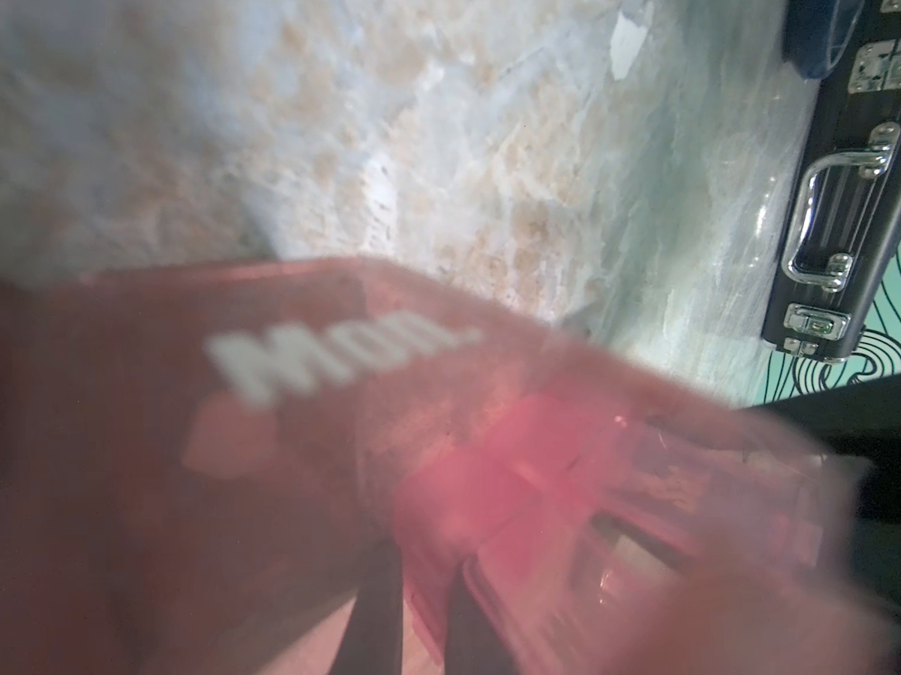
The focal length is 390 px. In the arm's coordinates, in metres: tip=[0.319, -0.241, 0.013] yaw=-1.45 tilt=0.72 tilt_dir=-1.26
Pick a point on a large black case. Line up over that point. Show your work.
Large black case: pixel (874, 137)
Spot straight below the gripper: (396, 530)
Gap right in the picture ≈ 0.376 m
Gap up in the picture ≈ 0.102 m
Picture right, in the arm's axes = (cos(yaw), sin(yaw)) = (cos(-1.45), sin(-1.45)) = (0.121, -0.993)
Picture up, in the arm's axes = (-sin(yaw), cos(yaw)) = (0.993, 0.121)
Move = gap right * picture right + gap up * picture up = 0.376 * (0.121, -0.993) + 0.102 * (0.993, 0.121) = (0.147, -0.361) m
New position = tip + move = (0.319, -0.241) + (0.147, -0.361) = (0.466, -0.602) m
Length of the move = sqrt(0.147^2 + (-0.361)^2) = 0.390 m
Lined up already (within 0.02 m)? 0.390 >= 0.02, so no
